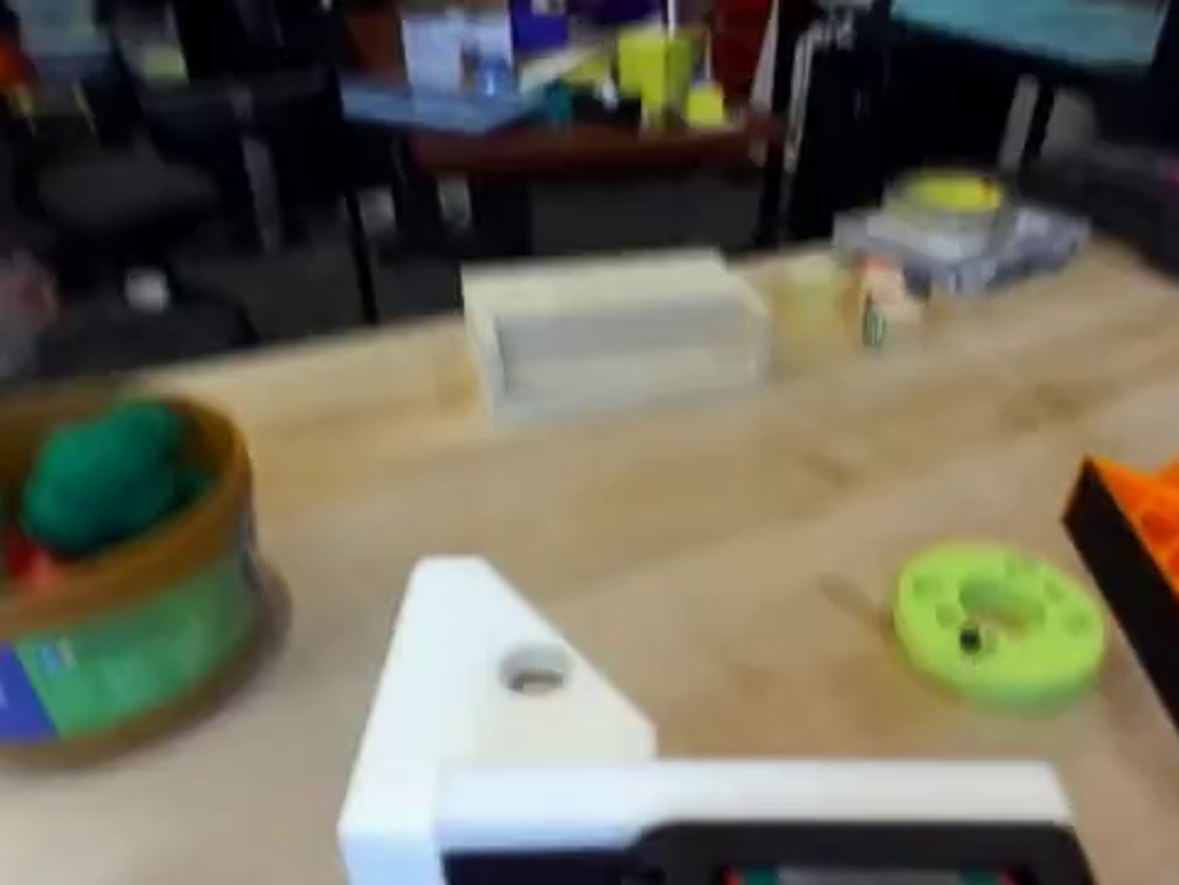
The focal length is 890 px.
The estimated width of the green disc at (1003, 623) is 0.088m.
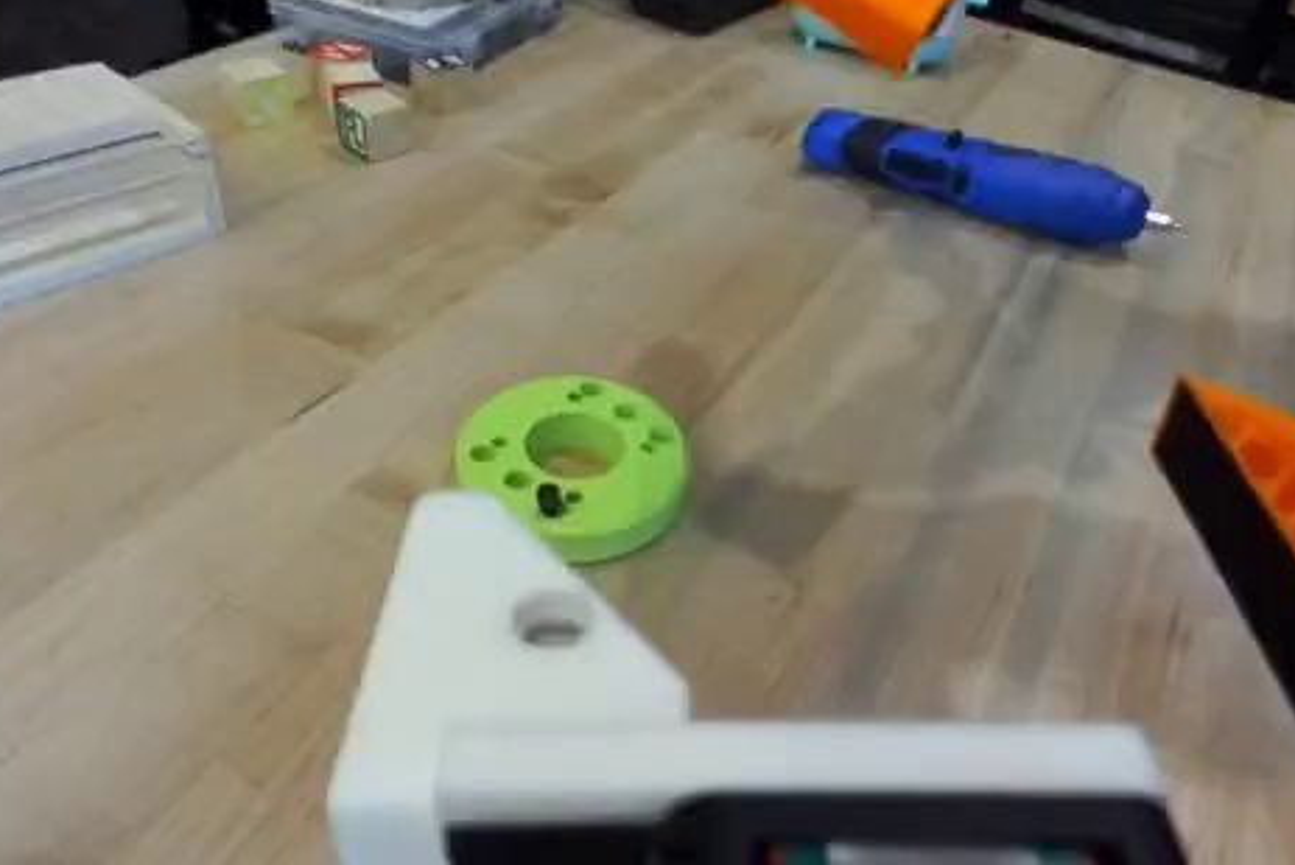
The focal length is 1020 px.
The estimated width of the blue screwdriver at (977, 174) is 0.044m.
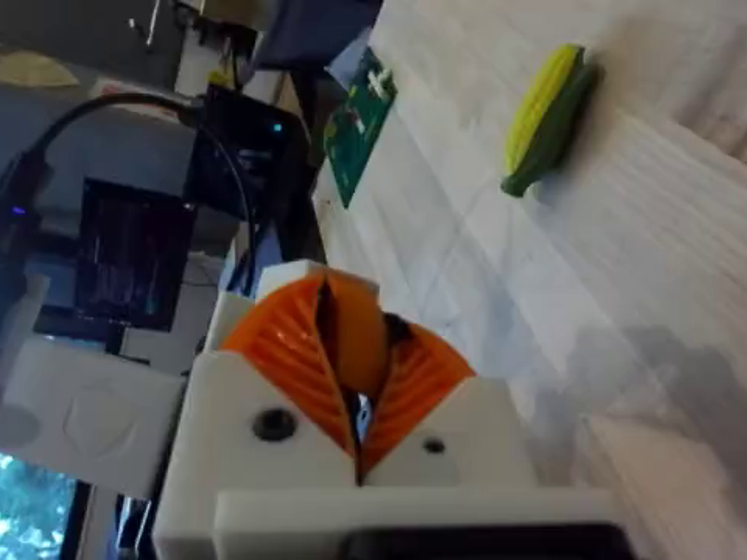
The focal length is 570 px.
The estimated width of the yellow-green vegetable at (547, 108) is 0.037m.
